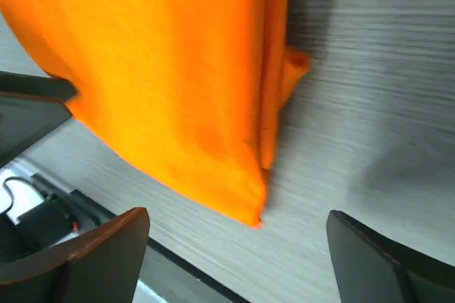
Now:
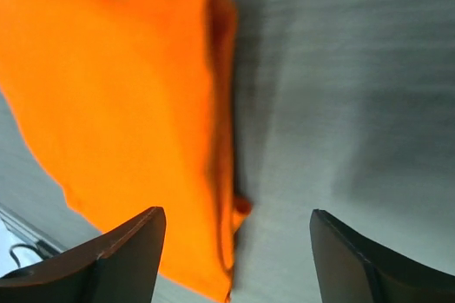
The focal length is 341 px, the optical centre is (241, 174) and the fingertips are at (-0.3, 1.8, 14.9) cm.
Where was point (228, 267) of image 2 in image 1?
[267, 166]
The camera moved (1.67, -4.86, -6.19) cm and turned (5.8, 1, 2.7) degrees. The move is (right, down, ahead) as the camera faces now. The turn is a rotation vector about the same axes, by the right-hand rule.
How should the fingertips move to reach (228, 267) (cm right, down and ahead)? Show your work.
In image 1: (267, 166)
Lens distortion: small
With the camera's turn undone = (267, 166) rotated by (-5.8, -1, -2.7) degrees = (261, 199)
Parallax in y = 199 - 267 = -68 px
Pixels from centre = 199 - 174 = 25 px
Depth = (focal length * move down - pixels from centre * move ahead) / parallax = (341 * (-4.86) - 25 * (-6.19)) / (-68) = (-1657.26 - (-154.75)) / (-68) = -1502.51 / (-68) = 22.1 cm
Right of the camera = (x - centre x) * depth / focal length = (228 - 241) * 22.1 / 341 = -0.8 cm
Down from the camera = (y - centre y) * depth / focal length = (267 - 174) * 22.1 / 341 = 6.0 cm
Offset = (right, down, depth) - fingertips = (-0.8, 6.0, 22.1) - (-0.3, 1.8, 14.9) = (-0.5, 4.2, 7.2) cm
Between the fingers? no
